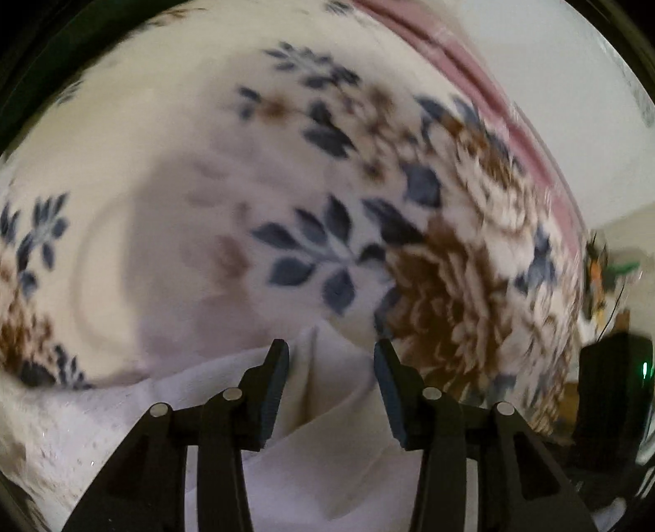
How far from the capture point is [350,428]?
0.152m

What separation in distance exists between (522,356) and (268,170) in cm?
34.1

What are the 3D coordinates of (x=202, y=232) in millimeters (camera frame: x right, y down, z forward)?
(-81, -23, 151)

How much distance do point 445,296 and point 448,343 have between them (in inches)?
1.65

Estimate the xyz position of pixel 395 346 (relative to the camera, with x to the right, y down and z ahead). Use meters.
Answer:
(0.051, 0.060, 0.180)

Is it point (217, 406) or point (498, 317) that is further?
point (498, 317)

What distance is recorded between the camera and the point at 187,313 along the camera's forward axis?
140mm

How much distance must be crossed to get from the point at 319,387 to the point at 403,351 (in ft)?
0.228

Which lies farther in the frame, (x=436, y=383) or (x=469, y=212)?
(x=469, y=212)

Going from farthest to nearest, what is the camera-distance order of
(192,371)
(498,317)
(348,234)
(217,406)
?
(498,317) > (348,234) > (192,371) > (217,406)

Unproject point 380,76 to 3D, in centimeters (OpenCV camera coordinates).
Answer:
(5.9, -21.6, 22.7)

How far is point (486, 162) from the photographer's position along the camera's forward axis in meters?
0.262

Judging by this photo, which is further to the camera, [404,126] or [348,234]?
[404,126]

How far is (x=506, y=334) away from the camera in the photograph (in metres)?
0.225

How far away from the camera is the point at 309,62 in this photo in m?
0.200

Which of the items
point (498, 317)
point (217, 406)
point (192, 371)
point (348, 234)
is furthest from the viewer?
point (498, 317)

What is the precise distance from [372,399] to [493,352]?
0.494ft

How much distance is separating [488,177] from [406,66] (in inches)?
7.11

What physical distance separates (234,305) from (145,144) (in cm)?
14.4

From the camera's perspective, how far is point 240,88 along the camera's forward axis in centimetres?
17.3

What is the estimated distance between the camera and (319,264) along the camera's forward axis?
0.568ft

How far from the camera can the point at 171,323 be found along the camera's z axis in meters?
0.135

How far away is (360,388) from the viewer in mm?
163
